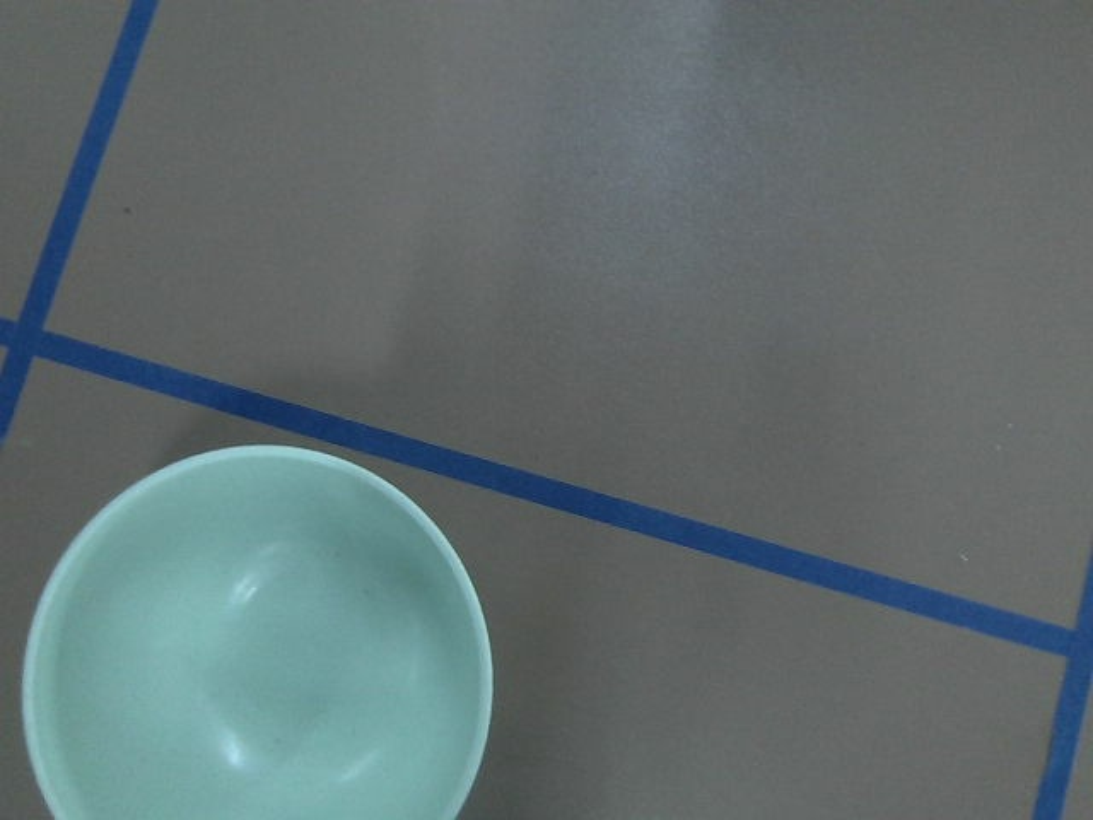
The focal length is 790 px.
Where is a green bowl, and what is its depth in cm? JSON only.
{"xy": [260, 644], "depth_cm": 27.0}
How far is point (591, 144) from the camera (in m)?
0.296
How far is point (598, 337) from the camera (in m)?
0.290
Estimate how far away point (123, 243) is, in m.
0.293
